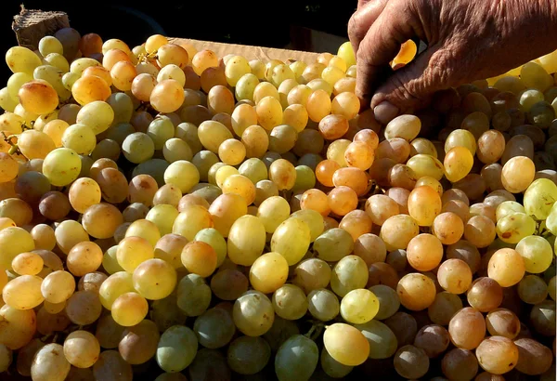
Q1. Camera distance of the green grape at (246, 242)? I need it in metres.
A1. It's roughly 0.404 metres from the lens.

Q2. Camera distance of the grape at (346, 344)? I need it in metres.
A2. It's roughly 0.376 metres from the lens.

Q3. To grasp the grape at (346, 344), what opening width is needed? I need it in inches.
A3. 0.6 inches wide.

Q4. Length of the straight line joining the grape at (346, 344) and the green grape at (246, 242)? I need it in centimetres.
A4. Close to 6.7 centimetres.

